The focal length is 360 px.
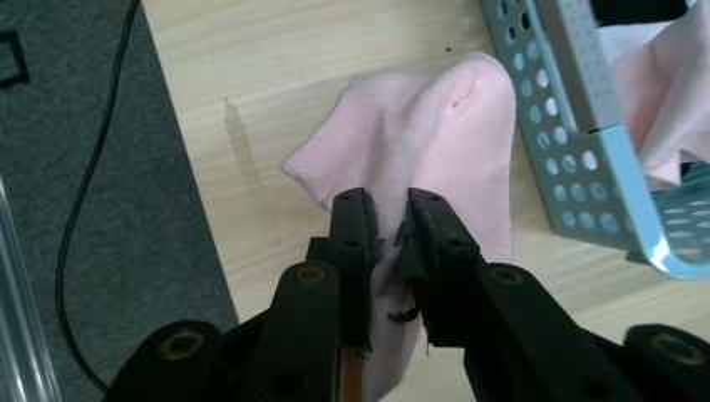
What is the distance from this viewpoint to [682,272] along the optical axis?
0.137 m

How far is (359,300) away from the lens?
7.9 cm

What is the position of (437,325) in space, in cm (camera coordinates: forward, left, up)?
(7.9, -1.8, -2.7)

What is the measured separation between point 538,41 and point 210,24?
179mm

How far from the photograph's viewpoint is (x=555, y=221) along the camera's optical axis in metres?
0.214

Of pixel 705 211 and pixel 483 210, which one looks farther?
pixel 705 211

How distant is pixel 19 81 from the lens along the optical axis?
0.800 meters

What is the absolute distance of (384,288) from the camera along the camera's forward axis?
3.55 inches

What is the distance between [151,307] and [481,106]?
0.902 meters

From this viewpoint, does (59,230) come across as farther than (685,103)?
Yes

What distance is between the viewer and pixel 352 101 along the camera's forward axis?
0.140 meters

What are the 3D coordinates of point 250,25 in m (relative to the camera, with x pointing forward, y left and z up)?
(0.213, 0.062, 0.103)

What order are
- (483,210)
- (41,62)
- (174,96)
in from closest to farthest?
(483,210) < (174,96) < (41,62)

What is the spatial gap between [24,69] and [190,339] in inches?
42.16

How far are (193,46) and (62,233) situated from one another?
83.8 cm

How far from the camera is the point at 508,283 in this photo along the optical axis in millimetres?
70

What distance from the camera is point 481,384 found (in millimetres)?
70

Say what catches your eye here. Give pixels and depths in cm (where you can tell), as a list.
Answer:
- blue basket (588, 141)
- pink sock (427, 141): 12.2 cm
